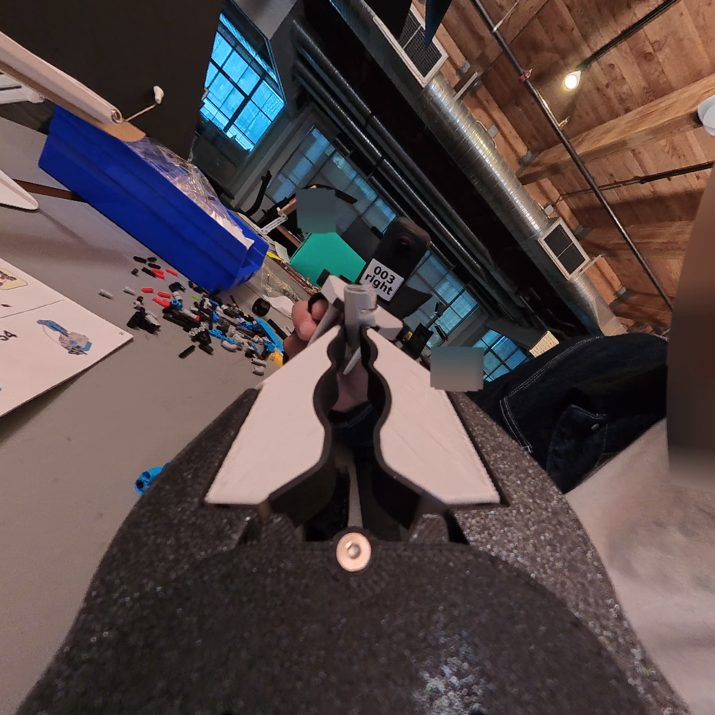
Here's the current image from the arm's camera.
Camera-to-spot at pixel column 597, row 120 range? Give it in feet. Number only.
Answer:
9.3
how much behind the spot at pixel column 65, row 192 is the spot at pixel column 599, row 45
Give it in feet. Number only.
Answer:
6.4
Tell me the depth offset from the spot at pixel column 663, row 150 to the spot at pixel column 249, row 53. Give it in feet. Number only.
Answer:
7.8
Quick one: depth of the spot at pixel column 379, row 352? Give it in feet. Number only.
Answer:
0.4
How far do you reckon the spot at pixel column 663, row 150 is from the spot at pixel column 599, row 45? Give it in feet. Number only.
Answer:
3.4
